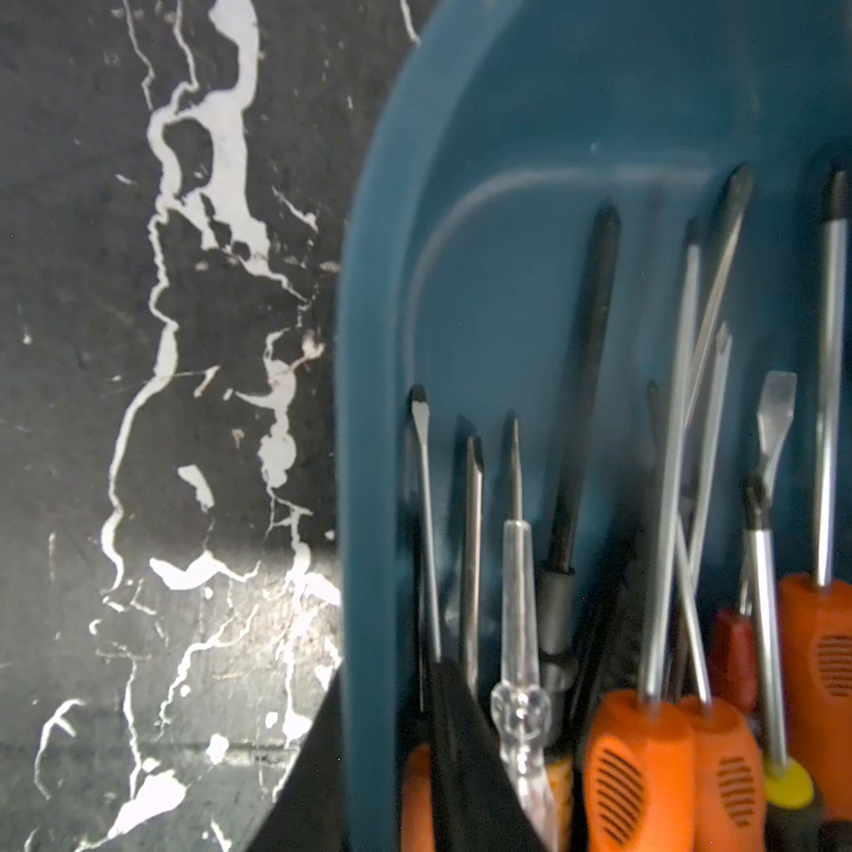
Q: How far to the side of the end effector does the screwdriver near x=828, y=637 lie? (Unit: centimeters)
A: Something like 9.6 cm to the right.
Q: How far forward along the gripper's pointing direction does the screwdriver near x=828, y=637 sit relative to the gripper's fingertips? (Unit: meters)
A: Approximately 0.013 m.
